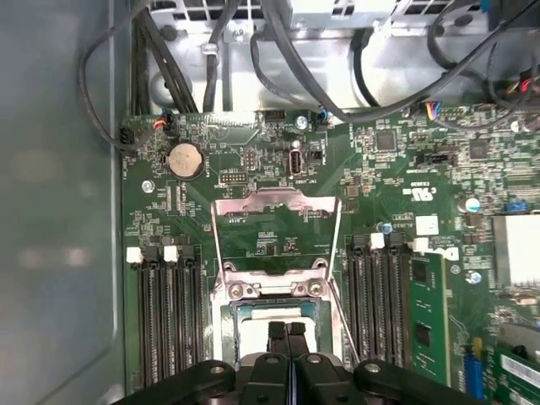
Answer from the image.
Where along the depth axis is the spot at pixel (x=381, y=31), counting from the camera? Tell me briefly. Close to 223 mm.
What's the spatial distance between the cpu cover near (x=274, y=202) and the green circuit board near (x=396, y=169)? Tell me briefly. They're about 78 mm apart.
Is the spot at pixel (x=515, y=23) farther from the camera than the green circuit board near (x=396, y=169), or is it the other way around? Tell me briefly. The green circuit board near (x=396, y=169), by depth.
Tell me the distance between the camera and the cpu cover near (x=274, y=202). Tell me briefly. It's roughly 202 mm from the lens.
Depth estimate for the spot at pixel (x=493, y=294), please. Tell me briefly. Estimated at 201 mm.
